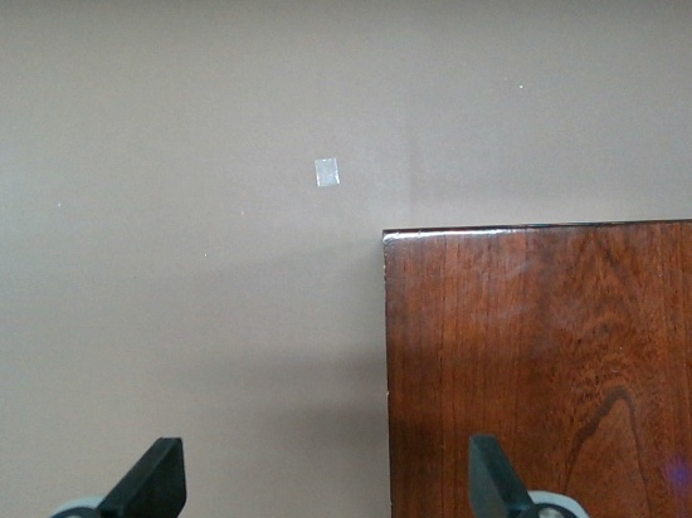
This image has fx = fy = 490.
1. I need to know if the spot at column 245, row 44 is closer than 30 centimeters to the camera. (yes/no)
no
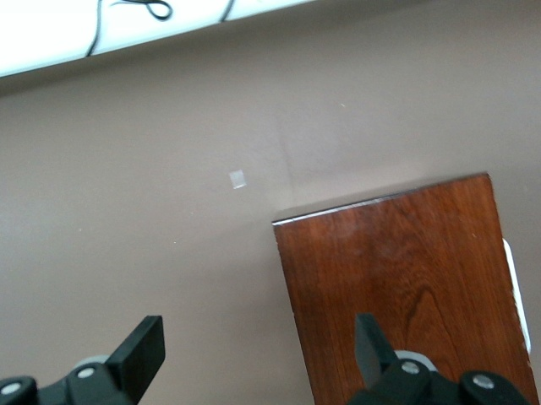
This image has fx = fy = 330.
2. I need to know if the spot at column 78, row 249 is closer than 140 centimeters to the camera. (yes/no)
yes
